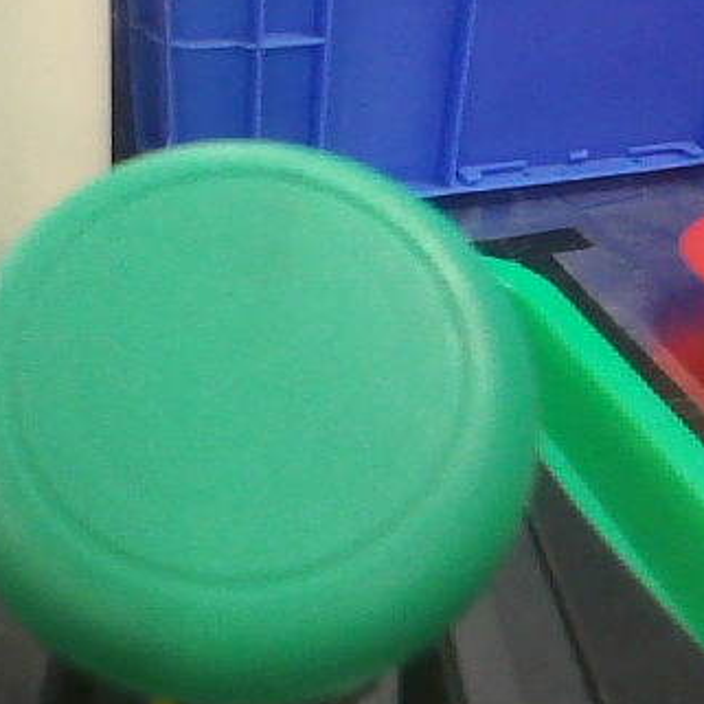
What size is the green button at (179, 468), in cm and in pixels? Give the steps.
Physical size ≈ 3.8 cm
Opposite edges: (0, 593), (479, 261)
Size in the image = √((479 - 0)² + (593 - 261)²) = 583 px
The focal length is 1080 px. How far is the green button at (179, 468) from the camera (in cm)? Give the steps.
Depth = focal length × physical size / size in the image = 1080 × 3.8 / 583 = 7.0 cm
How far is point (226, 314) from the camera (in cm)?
7.3
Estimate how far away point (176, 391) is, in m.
0.069
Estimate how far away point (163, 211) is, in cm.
7.8
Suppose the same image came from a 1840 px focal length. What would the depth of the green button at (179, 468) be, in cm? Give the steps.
Depth = focal length × physical size / size in the image = 1840 × 3.8 / 583 = 12.0 cm
